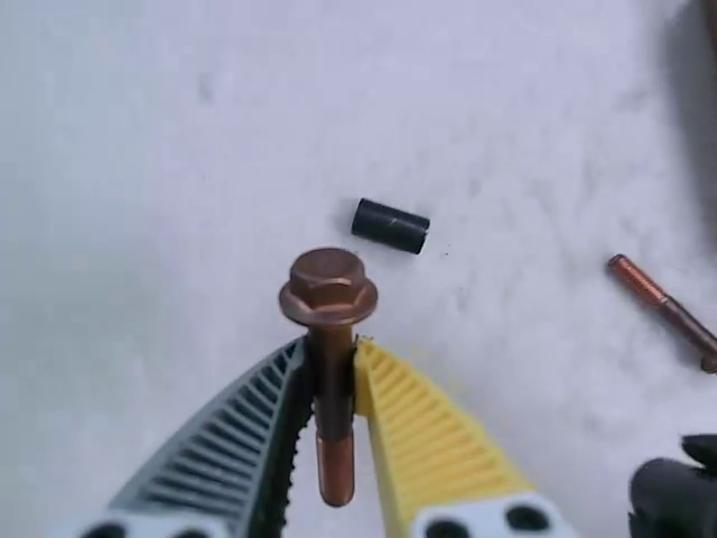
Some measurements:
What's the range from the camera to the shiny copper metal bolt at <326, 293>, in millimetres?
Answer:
109
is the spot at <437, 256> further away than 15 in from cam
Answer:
No
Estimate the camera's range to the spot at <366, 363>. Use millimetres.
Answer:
119
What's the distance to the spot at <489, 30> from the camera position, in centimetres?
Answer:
26.1
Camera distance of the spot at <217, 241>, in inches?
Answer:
10.0
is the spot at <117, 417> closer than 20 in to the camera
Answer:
Yes
